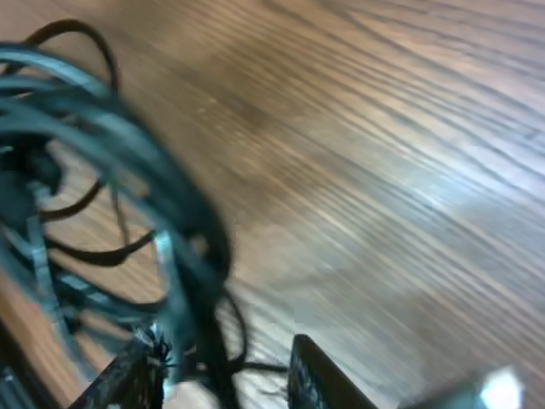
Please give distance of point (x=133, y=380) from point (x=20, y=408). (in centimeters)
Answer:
roughly 33.9 cm
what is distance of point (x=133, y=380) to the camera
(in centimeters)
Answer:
I'd say 6.7 cm.
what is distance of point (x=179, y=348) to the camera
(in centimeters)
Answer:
Looks like 9.6 cm.
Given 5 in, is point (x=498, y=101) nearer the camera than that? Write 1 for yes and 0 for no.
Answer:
0
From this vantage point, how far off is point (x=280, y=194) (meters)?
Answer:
The depth is 0.248 m.
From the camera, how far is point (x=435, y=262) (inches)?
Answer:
It's 8.3 in away.
